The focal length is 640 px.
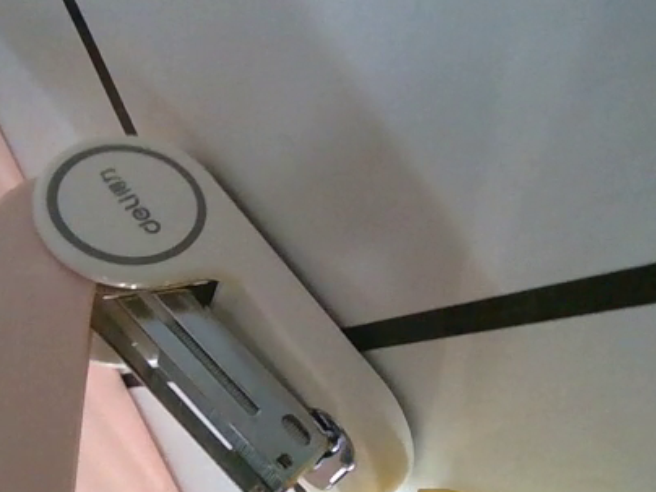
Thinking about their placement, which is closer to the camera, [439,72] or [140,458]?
[439,72]

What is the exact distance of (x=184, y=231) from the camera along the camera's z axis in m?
0.09

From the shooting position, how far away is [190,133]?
0.10 metres

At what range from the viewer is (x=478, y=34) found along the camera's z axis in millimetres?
63

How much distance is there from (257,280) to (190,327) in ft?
0.04

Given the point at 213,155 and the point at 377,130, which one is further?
the point at 213,155

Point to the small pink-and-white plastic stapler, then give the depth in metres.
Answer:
[265, 328], 0.089 metres

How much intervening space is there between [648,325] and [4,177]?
0.449ft

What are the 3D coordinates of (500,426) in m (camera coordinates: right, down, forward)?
(0.022, 0.023, 0.078)

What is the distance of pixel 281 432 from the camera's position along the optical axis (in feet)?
0.28

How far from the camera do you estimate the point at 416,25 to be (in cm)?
6.8

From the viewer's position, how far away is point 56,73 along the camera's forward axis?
0.418ft

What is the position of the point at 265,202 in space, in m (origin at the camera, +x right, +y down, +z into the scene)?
(-0.009, -0.006, 0.096)

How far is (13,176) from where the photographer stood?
0.15 m

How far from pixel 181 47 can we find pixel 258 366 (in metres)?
0.05

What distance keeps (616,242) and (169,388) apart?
6.1 centimetres

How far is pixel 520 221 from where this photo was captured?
0.218 feet

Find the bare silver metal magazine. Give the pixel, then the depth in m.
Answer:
[221,382], 0.088 m

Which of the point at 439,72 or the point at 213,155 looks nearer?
the point at 439,72
